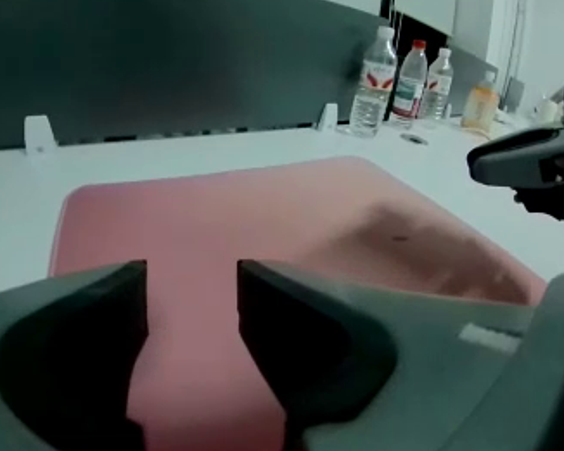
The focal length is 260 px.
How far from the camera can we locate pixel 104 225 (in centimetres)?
20.8

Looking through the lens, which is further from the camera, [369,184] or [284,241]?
[369,184]

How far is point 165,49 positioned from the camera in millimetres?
269

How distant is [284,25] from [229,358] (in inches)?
17.29

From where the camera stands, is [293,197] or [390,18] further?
[390,18]

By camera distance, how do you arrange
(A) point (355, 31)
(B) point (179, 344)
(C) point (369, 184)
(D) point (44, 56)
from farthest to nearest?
(A) point (355, 31)
(C) point (369, 184)
(D) point (44, 56)
(B) point (179, 344)

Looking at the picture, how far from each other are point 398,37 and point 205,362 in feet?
3.996

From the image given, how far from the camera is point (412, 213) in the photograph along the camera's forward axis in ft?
1.118

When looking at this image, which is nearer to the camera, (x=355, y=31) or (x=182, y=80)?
(x=182, y=80)

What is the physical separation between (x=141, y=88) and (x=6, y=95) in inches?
7.55

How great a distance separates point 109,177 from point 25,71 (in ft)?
0.604

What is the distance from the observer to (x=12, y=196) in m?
0.189

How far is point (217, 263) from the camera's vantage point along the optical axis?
0.711ft

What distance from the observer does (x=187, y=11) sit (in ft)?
0.821

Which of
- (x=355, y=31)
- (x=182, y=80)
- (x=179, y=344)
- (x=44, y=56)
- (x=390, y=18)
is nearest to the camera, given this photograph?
(x=179, y=344)

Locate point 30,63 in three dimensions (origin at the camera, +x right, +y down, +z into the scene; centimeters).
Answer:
(-30.0, -18.0, 17.5)

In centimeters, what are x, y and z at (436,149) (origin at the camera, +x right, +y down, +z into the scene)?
(36.2, -14.9, 58.4)

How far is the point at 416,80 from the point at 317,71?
306 millimetres

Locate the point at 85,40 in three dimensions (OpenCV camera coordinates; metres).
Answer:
(-0.232, -0.217, 0.201)

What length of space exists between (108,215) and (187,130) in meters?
0.215

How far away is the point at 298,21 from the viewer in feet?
1.163

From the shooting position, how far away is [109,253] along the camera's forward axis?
18.9cm

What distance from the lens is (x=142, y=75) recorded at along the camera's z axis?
10.81 inches
